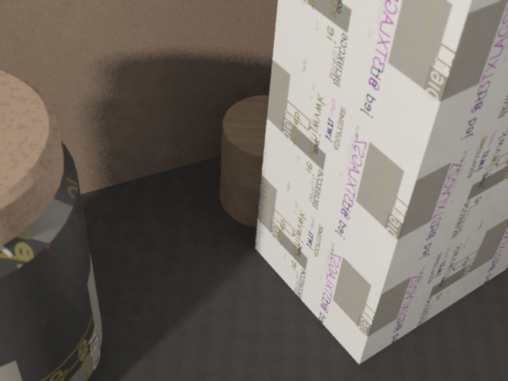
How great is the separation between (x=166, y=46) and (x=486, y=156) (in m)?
0.132

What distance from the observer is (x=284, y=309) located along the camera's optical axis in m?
0.275

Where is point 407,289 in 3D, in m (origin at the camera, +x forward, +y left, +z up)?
(0.241, -0.052, -0.033)

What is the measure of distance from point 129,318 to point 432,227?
11.8 centimetres

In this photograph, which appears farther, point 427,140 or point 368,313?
point 368,313

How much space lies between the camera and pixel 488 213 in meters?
0.242

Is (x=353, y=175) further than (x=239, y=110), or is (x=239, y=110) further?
(x=239, y=110)

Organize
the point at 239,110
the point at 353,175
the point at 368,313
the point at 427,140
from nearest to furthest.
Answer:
the point at 427,140, the point at 353,175, the point at 368,313, the point at 239,110

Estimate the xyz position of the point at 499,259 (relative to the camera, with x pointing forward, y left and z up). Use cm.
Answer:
(28.1, -9.7, -2.7)

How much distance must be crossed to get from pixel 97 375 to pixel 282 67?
121 millimetres

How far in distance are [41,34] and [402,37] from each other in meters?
0.136

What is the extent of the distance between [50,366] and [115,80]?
11.8 centimetres

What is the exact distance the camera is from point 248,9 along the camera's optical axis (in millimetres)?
284

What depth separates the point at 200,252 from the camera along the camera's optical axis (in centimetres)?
29.2

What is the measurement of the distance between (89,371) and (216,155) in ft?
0.425

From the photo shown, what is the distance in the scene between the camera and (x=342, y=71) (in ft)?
0.659

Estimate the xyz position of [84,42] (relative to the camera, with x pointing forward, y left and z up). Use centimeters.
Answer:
(26.1, 6.2, 5.4)

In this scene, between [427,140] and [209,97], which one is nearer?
[427,140]

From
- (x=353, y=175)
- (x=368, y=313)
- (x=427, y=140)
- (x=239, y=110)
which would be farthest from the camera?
(x=239, y=110)

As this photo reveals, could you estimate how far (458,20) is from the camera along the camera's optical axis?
159 millimetres

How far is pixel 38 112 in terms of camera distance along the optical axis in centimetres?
18.5

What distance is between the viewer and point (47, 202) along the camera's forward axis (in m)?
0.179

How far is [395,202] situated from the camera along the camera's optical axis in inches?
8.02
